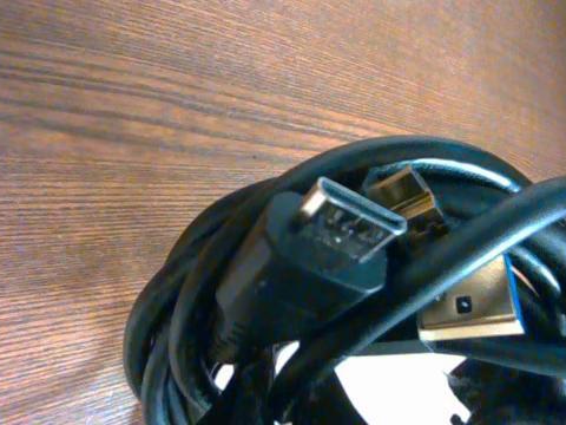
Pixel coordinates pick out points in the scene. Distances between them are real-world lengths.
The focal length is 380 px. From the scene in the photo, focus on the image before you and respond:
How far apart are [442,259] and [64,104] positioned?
0.15 m

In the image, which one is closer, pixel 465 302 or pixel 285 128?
pixel 465 302

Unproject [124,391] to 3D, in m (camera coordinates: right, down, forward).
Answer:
(-0.071, 0.080, 0.171)

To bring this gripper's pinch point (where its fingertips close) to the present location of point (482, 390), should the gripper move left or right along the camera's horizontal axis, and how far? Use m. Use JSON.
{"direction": "right", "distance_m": 0.046}

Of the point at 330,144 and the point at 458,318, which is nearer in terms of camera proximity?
the point at 458,318

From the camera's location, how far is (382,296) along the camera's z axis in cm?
6.8

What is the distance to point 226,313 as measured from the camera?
0.258ft

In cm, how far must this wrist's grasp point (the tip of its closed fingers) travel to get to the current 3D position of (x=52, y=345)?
11.2

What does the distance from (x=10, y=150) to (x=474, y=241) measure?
15.9 cm

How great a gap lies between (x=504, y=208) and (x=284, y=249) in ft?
0.13

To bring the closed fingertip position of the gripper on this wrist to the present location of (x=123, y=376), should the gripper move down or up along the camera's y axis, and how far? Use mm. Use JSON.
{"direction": "down", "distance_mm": 39}

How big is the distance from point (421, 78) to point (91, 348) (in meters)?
0.30

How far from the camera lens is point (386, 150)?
7.9 centimetres

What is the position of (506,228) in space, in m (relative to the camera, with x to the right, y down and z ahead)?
(0.039, 0.003, 0.065)

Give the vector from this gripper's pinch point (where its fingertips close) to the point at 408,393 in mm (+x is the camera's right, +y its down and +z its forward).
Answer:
(102, 115, 216)

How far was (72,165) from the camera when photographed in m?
0.16

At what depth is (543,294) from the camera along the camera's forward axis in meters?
0.08

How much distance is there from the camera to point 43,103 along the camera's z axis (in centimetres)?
15.1

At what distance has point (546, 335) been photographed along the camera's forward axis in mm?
79

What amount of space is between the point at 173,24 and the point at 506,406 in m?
0.20

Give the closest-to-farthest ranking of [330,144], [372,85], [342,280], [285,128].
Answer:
[342,280]
[285,128]
[330,144]
[372,85]

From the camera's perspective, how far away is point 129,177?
0.17 metres

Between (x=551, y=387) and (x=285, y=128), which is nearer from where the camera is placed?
(x=551, y=387)

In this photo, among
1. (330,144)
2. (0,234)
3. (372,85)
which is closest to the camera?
(0,234)

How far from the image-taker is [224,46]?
7.90 inches

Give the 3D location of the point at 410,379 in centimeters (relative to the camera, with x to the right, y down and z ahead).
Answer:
(10.6, 13.8, 31.3)

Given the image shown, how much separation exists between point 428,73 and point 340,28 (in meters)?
0.11
